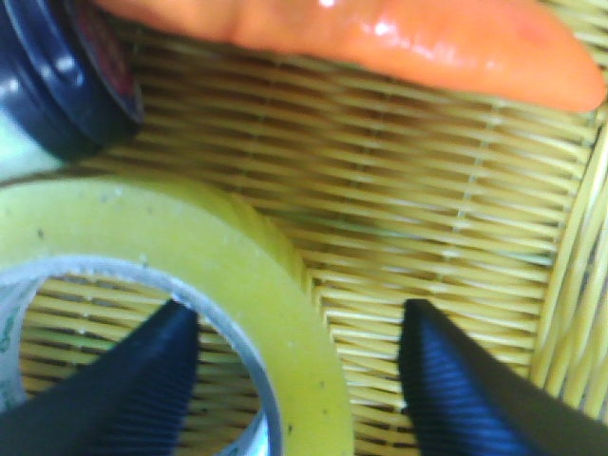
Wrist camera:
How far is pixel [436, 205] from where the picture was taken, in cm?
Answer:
14.5
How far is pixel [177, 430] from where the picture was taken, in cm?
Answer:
7.1
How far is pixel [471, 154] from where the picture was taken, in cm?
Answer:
14.2
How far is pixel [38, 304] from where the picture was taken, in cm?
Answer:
14.3
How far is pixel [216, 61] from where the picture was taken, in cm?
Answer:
13.5
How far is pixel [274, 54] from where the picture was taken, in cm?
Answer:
13.7
